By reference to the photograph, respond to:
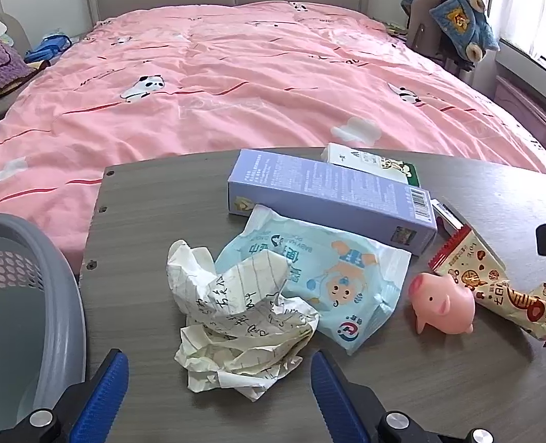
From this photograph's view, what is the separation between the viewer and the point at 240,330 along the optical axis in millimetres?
138

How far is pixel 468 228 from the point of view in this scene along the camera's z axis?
0.700 ft

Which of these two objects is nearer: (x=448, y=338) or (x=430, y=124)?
(x=448, y=338)

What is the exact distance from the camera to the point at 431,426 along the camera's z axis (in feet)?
0.46

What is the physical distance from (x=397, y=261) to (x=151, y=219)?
17.2 centimetres

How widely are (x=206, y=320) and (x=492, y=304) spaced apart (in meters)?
0.20

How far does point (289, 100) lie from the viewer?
0.52 metres

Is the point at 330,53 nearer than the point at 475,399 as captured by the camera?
No

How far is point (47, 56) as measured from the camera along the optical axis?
46.25 inches

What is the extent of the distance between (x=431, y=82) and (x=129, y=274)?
82.4 cm

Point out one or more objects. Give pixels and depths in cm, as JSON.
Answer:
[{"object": "pink pig toy", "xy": [443, 309], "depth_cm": 16.0}, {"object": "grey perforated basket", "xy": [53, 260], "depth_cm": 16.0}, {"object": "blue wipes pack", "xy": [337, 286], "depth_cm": 17.0}, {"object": "red-and-cream snack wrapper", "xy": [492, 286], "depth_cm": 18.7}, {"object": "lilac box", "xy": [326, 198], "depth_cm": 20.8}, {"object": "white-green box", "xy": [373, 162], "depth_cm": 25.1}]

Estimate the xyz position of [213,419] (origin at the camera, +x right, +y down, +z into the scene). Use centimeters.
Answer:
(-2.7, 9.8, 13.5)

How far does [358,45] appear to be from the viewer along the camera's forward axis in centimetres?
99.2

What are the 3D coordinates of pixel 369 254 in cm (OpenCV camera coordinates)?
(5.4, 1.7, 17.2)

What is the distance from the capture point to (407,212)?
20.8cm

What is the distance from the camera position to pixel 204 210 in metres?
0.23

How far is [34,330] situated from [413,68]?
108.9cm

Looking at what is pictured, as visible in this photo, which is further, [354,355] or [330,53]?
[330,53]
